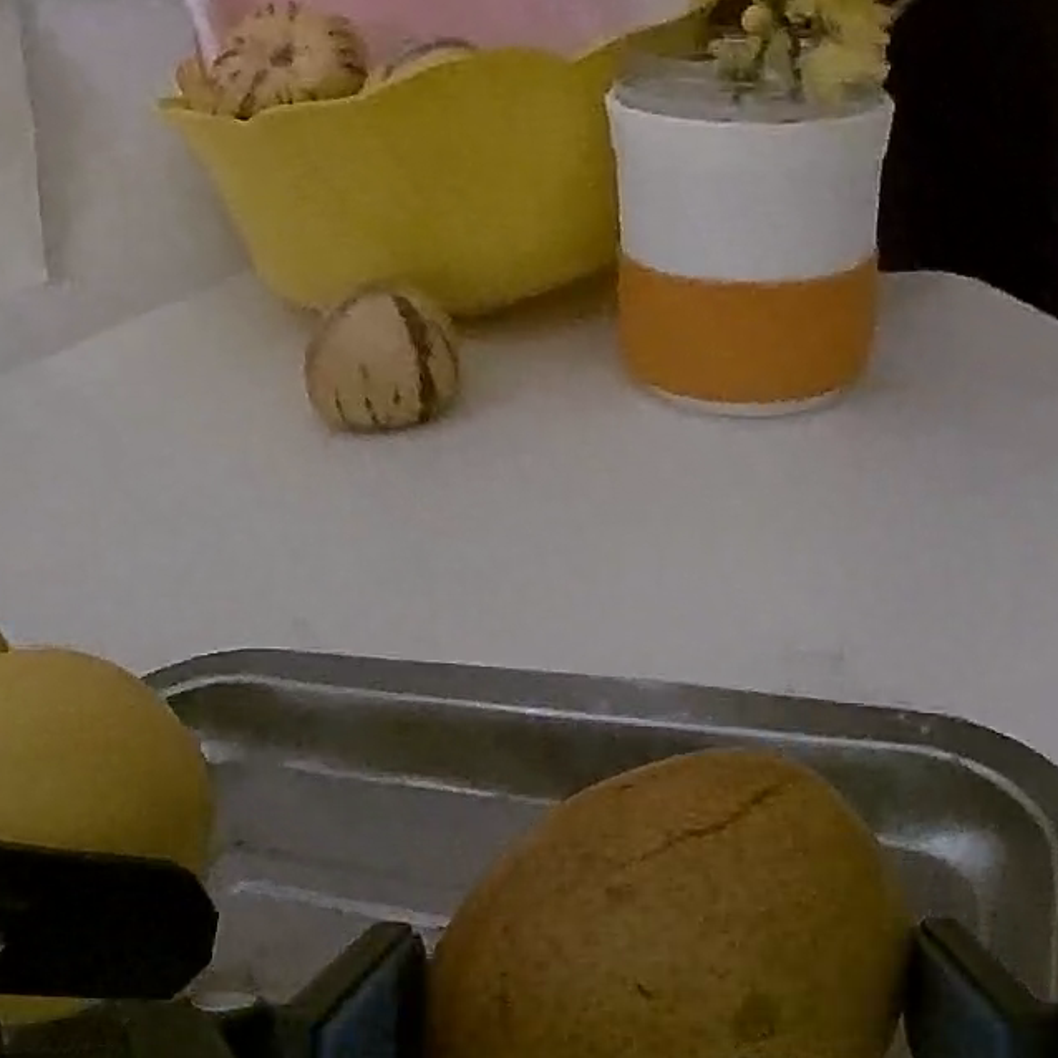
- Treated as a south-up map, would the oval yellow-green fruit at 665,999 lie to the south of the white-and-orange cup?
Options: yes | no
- no
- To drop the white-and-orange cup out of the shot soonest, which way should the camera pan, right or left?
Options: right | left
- left
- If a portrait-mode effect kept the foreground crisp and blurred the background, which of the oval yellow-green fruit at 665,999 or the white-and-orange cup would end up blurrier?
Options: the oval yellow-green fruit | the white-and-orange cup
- the white-and-orange cup
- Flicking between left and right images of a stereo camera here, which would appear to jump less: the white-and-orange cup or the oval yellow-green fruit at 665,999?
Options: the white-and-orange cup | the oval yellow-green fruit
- the white-and-orange cup
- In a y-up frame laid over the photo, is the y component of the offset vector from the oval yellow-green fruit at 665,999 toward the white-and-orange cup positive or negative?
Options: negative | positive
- positive
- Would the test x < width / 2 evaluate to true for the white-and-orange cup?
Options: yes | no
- no
